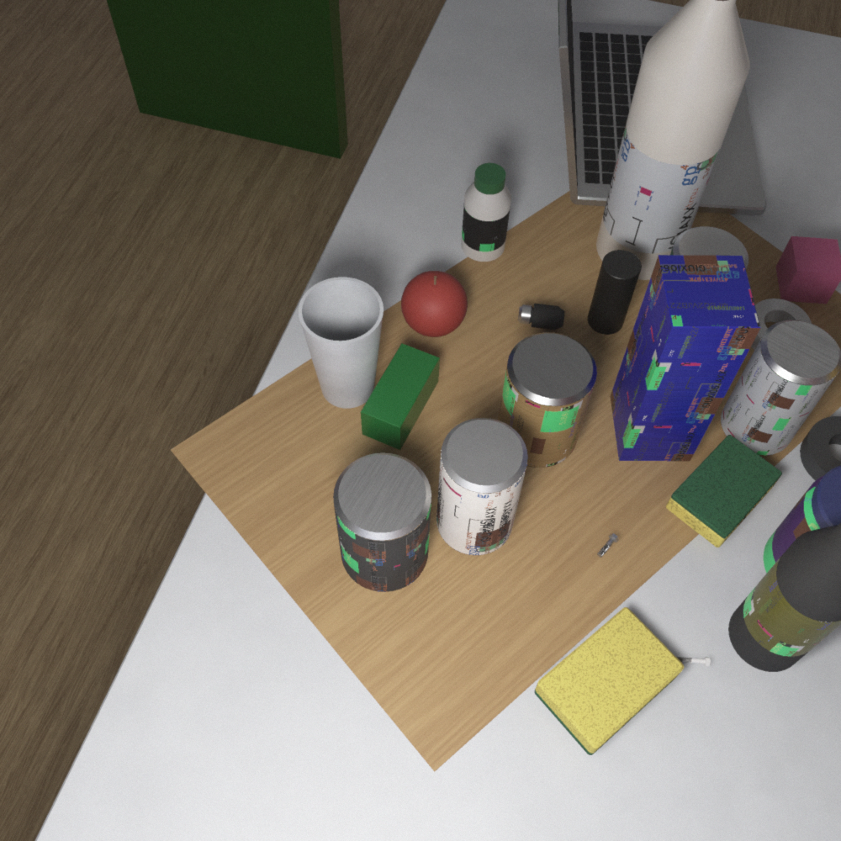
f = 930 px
farther of the spot at pixel column 735, row 116 and the cube at column 809, row 270: The spot at pixel column 735, row 116.
farther of the bolt at column 608, row 544 and the spot at pixel column 319, row 203: The spot at pixel column 319, row 203.
the box at column 400, row 396 depth value: 83 centimeters.
which farther the spot at pixel column 655, row 317 vs the plug at column 542, row 316: The plug at column 542, row 316.
Distance (the box at column 400, row 396, the plug at column 542, row 316): 17 centimeters.
